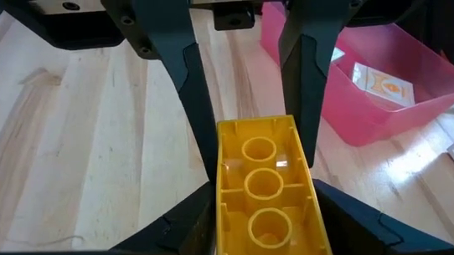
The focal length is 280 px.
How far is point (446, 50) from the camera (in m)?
0.378
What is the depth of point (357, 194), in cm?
28.0
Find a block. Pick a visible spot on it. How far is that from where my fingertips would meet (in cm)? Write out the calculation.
Where the fingertips would meet: at (268, 196), depth: about 10.9 cm
Block: at (264, 201), depth: about 8.9 cm
Ahead = object depth - fingertip depth = 8.9 - 10.9 = -2.0 cm
Right of the fingertips: about -0.3 cm
Down from the fingertips: about -0.2 cm
Distance = sqrt(ahead^2 + right^2 + down^2) = sqrt((-2.0)^2 + (-0.3)^2 + (-0.2)^2) = 2.0 cm
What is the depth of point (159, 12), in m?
0.095
